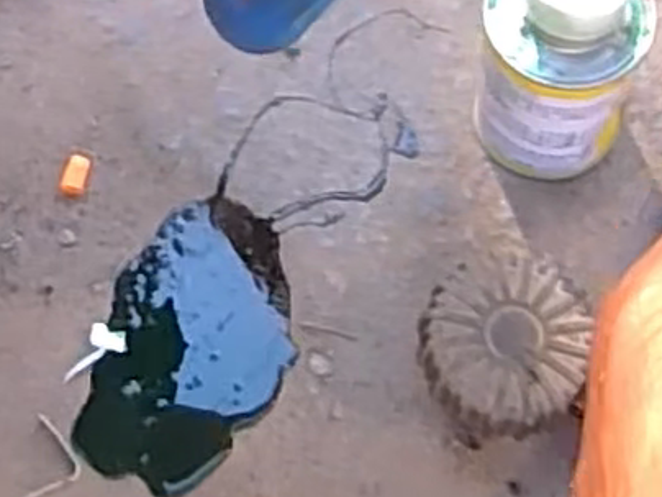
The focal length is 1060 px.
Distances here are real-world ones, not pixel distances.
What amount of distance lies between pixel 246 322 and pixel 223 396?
34 mm

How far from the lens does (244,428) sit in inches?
17.97

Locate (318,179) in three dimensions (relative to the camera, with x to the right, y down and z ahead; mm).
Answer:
(-6, -32, 490)

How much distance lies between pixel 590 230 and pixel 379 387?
11.6cm

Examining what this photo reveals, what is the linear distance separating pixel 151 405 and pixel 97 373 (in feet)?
0.094

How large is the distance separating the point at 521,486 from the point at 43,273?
0.232 m

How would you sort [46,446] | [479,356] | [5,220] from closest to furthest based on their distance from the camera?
1. [479,356]
2. [46,446]
3. [5,220]

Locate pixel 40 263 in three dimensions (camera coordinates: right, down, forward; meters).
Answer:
(-0.134, 0.006, 0.493)

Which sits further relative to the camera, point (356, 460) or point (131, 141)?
point (131, 141)

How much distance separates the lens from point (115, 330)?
1.565 ft

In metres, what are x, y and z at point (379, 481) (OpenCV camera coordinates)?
(0.020, 0.095, 0.442)

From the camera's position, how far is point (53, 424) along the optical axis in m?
0.462

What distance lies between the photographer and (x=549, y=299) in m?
0.421

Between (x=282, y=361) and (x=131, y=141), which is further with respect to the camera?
(x=131, y=141)

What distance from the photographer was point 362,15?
51.7cm

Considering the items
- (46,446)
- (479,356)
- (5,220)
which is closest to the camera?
(479,356)

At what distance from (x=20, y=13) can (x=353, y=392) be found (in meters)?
0.270

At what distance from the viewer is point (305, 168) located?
0.493 meters

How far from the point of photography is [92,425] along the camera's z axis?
461mm

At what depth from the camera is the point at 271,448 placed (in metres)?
0.453

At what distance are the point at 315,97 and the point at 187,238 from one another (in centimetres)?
9.1

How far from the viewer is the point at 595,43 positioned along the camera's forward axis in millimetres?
397

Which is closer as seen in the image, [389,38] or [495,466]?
[495,466]
